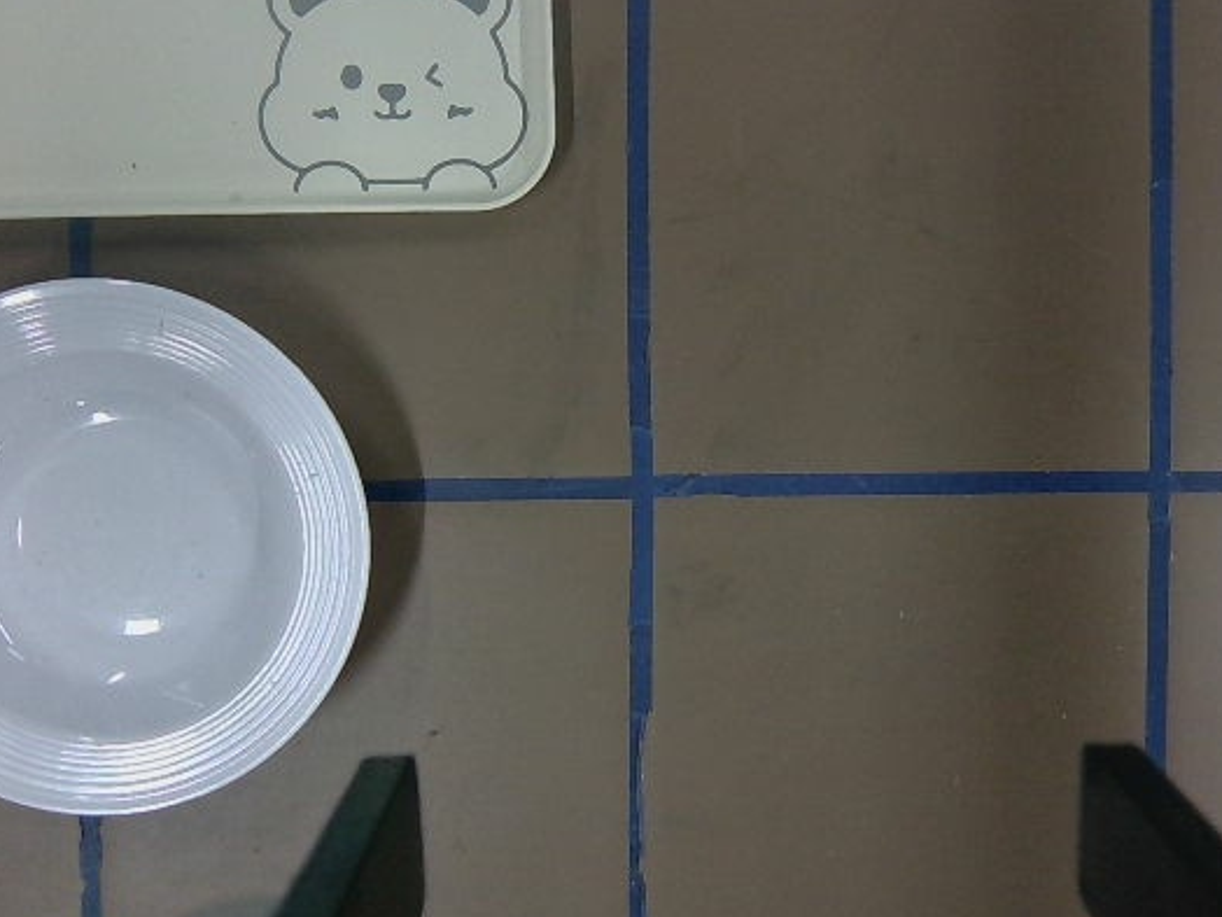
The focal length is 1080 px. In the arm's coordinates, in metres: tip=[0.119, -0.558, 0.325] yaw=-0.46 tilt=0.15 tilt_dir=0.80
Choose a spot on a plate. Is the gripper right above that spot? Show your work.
Plate: pixel (141, 512)
Spot straight below the gripper: (659, 534)
Offset right in the image ≈ -0.226 m
Offset up in the image ≈ 0.016 m
Image right, in the arm's axes = (cos(yaw), sin(yaw)) = (cos(-0.46), sin(-0.46)) = (0.896, -0.444)
Image up, in the arm's axes = (-sin(yaw), cos(yaw)) = (0.444, 0.896)
Move = offset right · image right + offset up · image up = -0.226 · (0.896, -0.444) + 0.016 · (0.444, 0.896) = (-0.195, 0.115) m
Target = tip + move = (0.119, -0.558) + (-0.195, 0.115) = (-0.076, -0.443) m
Length of the move = √((-0.195)² + 0.115²) = 0.226 m
Lined up (within 0.02 m)? 0.226 ≥ 0.02, so no
